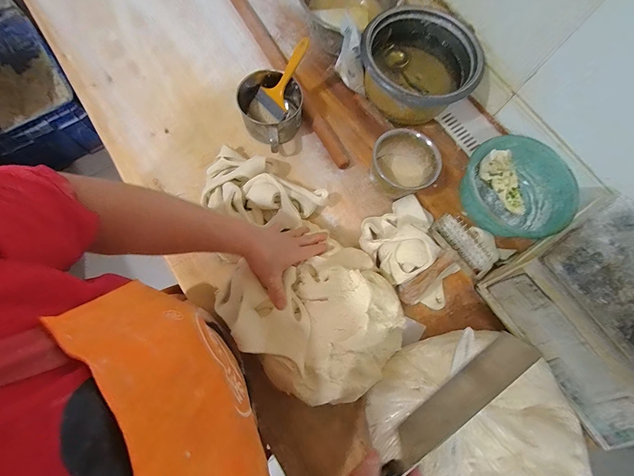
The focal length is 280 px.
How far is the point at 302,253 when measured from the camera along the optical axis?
473 mm

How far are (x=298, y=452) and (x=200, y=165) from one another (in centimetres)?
58.3

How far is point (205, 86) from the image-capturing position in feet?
2.250

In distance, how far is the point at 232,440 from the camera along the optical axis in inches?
10.53

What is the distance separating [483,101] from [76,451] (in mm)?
870

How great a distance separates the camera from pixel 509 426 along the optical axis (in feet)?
1.432

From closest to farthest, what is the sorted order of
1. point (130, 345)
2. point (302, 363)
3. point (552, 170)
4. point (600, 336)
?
point (130, 345)
point (302, 363)
point (600, 336)
point (552, 170)

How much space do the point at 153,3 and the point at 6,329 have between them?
3.194ft

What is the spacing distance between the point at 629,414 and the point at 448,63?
2.391ft

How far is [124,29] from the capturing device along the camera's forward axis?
749 millimetres

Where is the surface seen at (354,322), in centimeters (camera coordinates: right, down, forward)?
(5.6, 12.5, 42.2)

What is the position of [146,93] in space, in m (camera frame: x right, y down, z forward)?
(-0.413, -0.350, 0.689)

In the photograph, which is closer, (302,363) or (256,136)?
(302,363)

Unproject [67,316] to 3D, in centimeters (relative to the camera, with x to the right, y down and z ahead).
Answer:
(-17.9, 5.6, 20.5)

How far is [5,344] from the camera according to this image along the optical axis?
0.163 m

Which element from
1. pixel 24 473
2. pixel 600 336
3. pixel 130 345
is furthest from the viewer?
pixel 600 336

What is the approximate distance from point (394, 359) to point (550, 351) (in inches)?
10.97

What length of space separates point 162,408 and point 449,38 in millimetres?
813

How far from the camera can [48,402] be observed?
6.31 inches

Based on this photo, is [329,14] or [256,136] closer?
[256,136]

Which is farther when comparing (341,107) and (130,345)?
(341,107)

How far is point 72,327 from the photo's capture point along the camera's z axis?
0.199 m

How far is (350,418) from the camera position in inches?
19.80
